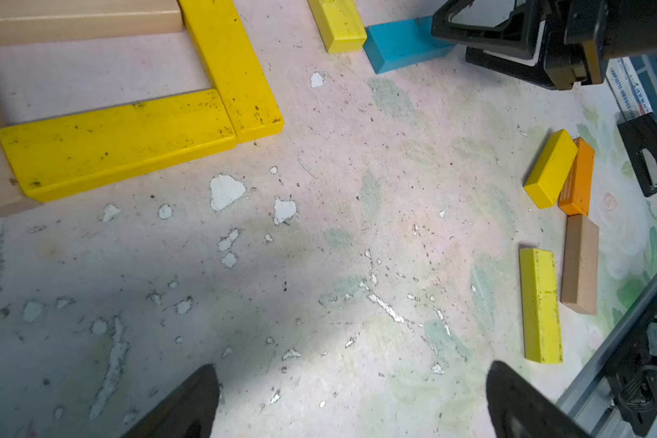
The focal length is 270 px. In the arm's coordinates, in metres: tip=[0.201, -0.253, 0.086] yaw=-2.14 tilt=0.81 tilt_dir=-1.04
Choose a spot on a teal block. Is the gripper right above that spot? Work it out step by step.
Teal block: pixel (400, 44)
Going straight down, the gripper lands at: (297, 331)
Offset right in the image ≈ 0.067 m
Offset up in the image ≈ 0.195 m
Image right, in the arm's axes = (cos(yaw), sin(yaw)) = (cos(-2.14), sin(-2.14)) = (-0.539, -0.842)
Image up, in the arm's axes = (-sin(yaw), cos(yaw)) = (0.842, -0.539)
Move = offset right × image right + offset up × image up = 0.067 × (-0.539, -0.842) + 0.195 × (0.842, -0.539) = (0.128, -0.162) m
Target = tip + move = (0.201, -0.253) + (0.128, -0.162) = (0.329, -0.415) m
Length of the move = √(0.128² + (-0.162)²) = 0.206 m
Lined up (within 0.02 m)? 0.206 ≥ 0.02, so no
